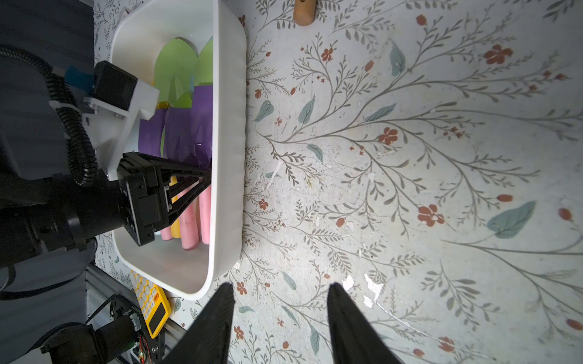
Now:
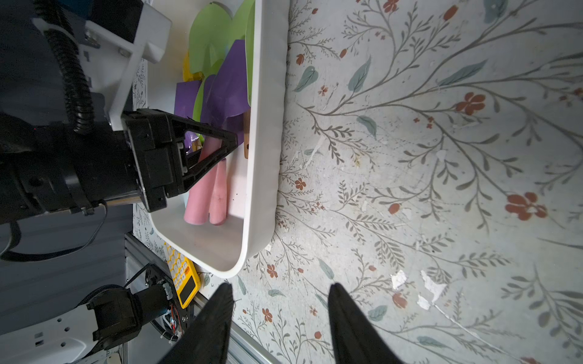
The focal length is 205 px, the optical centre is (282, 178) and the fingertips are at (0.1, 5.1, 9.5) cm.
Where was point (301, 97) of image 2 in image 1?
[261, 126]
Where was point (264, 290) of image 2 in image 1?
[235, 308]
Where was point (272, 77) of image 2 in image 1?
[233, 112]
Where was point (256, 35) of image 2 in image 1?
[214, 82]
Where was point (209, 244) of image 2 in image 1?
[178, 268]
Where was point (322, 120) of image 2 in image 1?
[279, 147]
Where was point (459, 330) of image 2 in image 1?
[395, 322]
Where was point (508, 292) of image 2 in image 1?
[425, 285]
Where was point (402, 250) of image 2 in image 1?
[349, 258]
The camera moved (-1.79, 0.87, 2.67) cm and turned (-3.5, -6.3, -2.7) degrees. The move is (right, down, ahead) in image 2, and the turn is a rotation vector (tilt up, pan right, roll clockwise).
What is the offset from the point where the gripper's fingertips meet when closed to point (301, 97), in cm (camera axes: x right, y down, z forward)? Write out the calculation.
In image 1: (261, 126)
Lens distortion: small, but non-square pixels can throw off triangulation
Depth by eye ≈ 24.1 cm
Right of the camera ≈ 2.3 cm
Down from the camera ≈ -8.9 cm
From the fingertips = (right, down, depth) - fingertips = (2.3, -8.9, 24.1) - (0.1, 5.1, 9.5) = (2.2, -14.0, 14.6) cm
Is that point where the fingertips would close? no
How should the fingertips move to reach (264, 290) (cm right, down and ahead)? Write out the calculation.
In image 1: (235, 308)
Lens distortion: small
With the camera's turn undone = (235, 308) rotated by (3.5, 6.3, 2.7) degrees = (254, 287)
Disparity in x = 254 - 264 = -10 px
Pixels from centre = 254 - 282 = -28 px
Depth = (focal length * move right - pixels from centre * move ahead) / disparity = (205 * (-1.79) - (-28) * 2.67) / (-10) = (-366.95 - (-74.76)) / (-10) = -292.19 / (-10) = 29.2 cm
Right of the camera ≈ -2.5 cm
Down from the camera ≈ 14.9 cm
From the fingertips = (right, down, depth) - fingertips = (-2.5, 14.9, 29.2) - (0.1, 5.1, 9.5) = (-2.6, 9.8, 19.7) cm
Is that point where the fingertips would close? no
